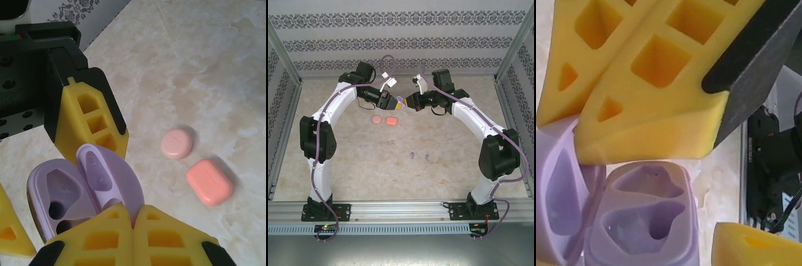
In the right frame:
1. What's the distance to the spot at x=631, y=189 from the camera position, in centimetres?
9.1 centimetres from the camera.
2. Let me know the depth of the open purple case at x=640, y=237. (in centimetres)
It's roughly 7.6 centimetres from the lens.
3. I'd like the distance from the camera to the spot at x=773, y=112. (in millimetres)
Approximately 674 millimetres.
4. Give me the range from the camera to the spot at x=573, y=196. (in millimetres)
Approximately 78 millimetres.
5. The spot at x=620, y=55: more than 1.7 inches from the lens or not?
Yes
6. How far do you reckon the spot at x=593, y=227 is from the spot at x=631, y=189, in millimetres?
Estimated: 20 millimetres.
